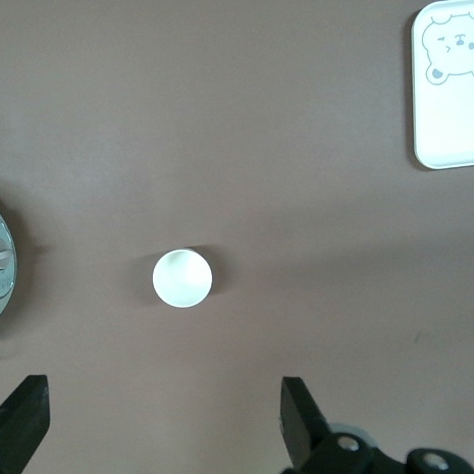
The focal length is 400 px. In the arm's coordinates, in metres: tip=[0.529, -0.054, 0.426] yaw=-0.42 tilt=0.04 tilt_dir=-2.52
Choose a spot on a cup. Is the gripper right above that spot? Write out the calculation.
Cup: at (180, 274)
Spot straight below the gripper: (187, 263)
Error right in the picture ≈ -0.009 m
Error up in the picture ≈ -0.015 m
Picture right, in the arm's axes = (cos(yaw), sin(yaw)) = (cos(-0.42), sin(-0.42)) = (0.913, -0.408)
Picture up, in the arm's axes = (-sin(yaw), cos(yaw)) = (0.408, 0.913)
Move = error right × picture right + error up × picture up = -0.009 × (0.913, -0.408) + (-0.015) × (0.408, 0.913) = (-0.014, -0.010) m
New position = tip + move = (0.529, -0.054) + (-0.014, -0.010) = (0.515, -0.064) m
Length of the move = √((-0.014)² + (-0.010)²) = 0.017 m
Lined up (within 0.02 m)? 0.017 < 0.02, so yes
